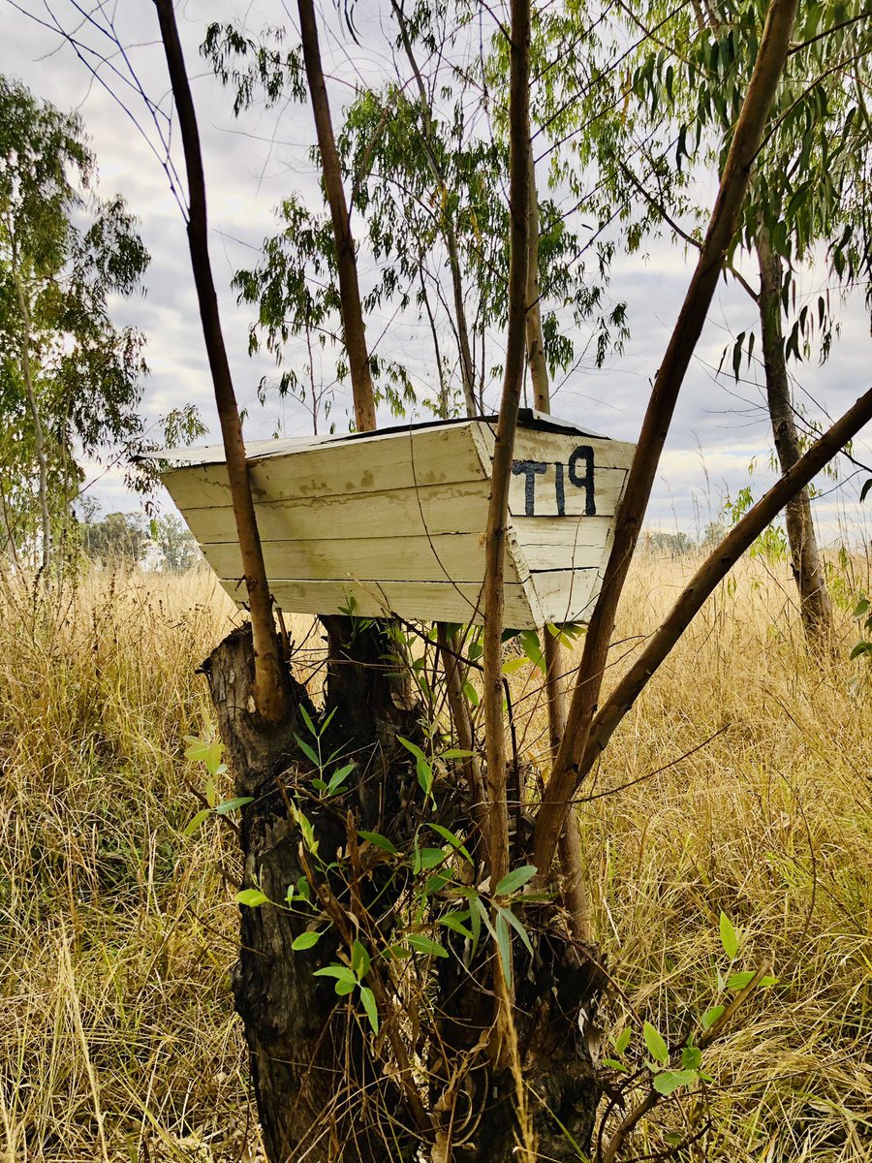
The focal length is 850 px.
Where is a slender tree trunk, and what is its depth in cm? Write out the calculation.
Pixel: (550, 644)
Edges: (533, 162), (574, 935)
Size in pixels = sqrt((574 - 533)^2 + (935 - 162)^2) = 774 px
Physical size: about 158.9 cm
Depth = focal length * physical size / size in pixels = 850 * 158.9 / 774 = 174.5 cm
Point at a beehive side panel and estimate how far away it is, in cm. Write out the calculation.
Pixel: (339, 469)
Edges: (170, 489), (477, 455)
Size in pixels = sqrt((477 - 170)^2 + (489 - 455)^2) = 309 px
Physical size: about 52.8 cm
Depth = focal length * physical size / size in pixels = 850 * 52.8 / 309 = 145.2 cm
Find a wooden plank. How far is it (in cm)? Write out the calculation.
Pixel: (393, 599)
Edges: (221, 582), (528, 609)
Size in pixels = sqrt((528 - 221)^2 + (609 - 582)^2) = 308 px
Physical size: about 55.1 cm
Depth = focal length * physical size / size in pixels = 850 * 55.1 / 308 = 152.1 cm
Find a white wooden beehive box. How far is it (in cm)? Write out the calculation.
Pixel: (414, 518)
Edges: (184, 516), (612, 518)
Size in pixels = sqrt((612 - 184)^2 + (518 - 516)^2) = 428 px
Physical size: about 72.5 cm
Depth = focal length * physical size / size in pixels = 850 * 72.5 / 428 = 144.0 cm
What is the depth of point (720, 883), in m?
2.50
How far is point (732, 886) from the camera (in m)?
2.50
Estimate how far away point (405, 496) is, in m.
1.40
